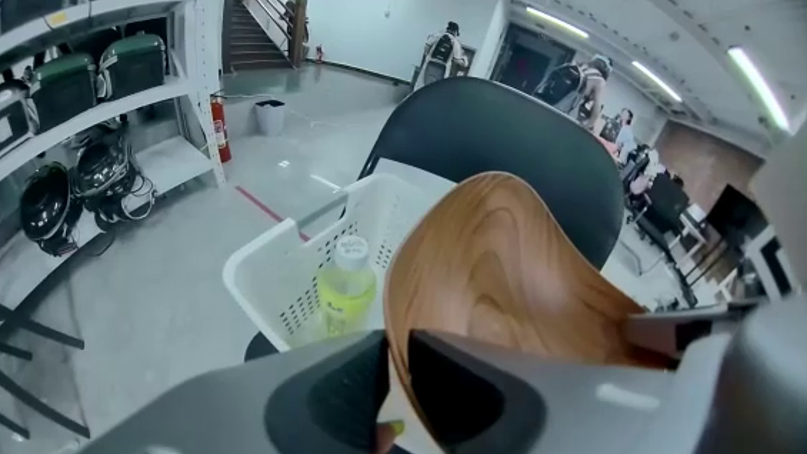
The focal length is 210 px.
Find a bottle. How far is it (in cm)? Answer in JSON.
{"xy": [347, 283], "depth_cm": 19.8}
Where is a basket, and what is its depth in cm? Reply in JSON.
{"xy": [270, 276], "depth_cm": 20.0}
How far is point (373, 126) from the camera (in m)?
2.257
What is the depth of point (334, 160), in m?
1.557
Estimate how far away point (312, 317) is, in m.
0.319
